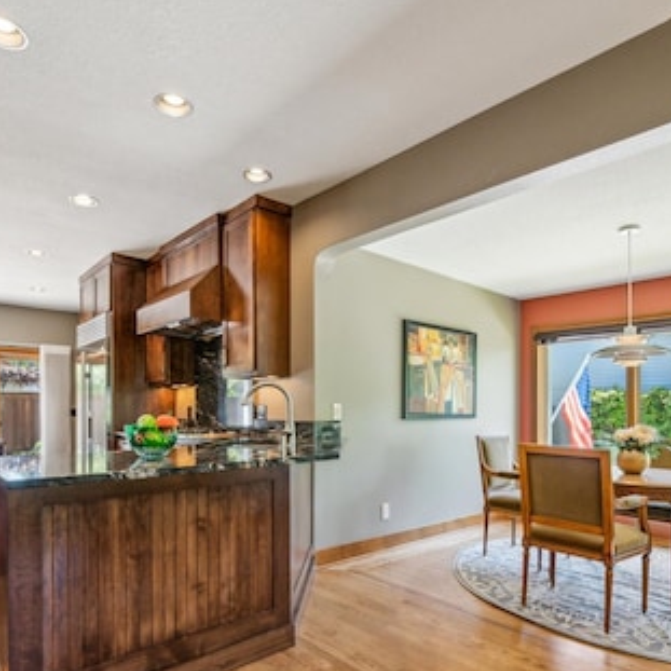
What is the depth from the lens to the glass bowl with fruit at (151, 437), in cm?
232.4
